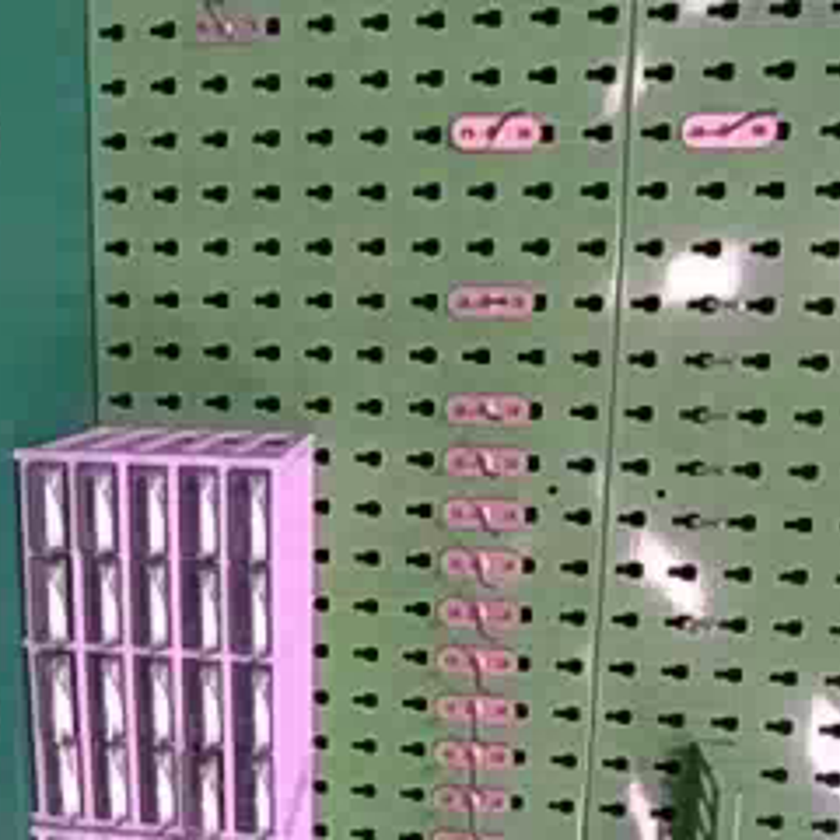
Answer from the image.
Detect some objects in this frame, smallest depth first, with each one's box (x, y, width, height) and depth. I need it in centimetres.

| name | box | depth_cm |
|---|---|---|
| pink drawer cabinet | [18, 427, 297, 413] | 59.3 |
| pink pegboard hook | [682, 112, 102, 38] | 64.8 |
| pink pegboard hook | [448, 112, 98, 42] | 66.9 |
| pink pegboard hook | [448, 284, 88, 38] | 69.2 |
| pink pegboard hook | [448, 396, 88, 31] | 70.9 |
| pink pegboard hook | [444, 448, 84, 32] | 71.3 |
| pink pegboard hook | [444, 497, 88, 35] | 71.9 |
| pink pegboard hook | [444, 550, 81, 38] | 72.1 |
| pink pegboard hook | [441, 598, 81, 36] | 72.8 |
| pink pegboard hook | [438, 648, 80, 31] | 73.9 |
| pink pegboard hook | [434, 696, 88, 32] | 74.1 |
| pink pegboard hook | [434, 742, 84, 28] | 75.1 |
| pink pegboard hook | [434, 784, 80, 32] | 75.8 |

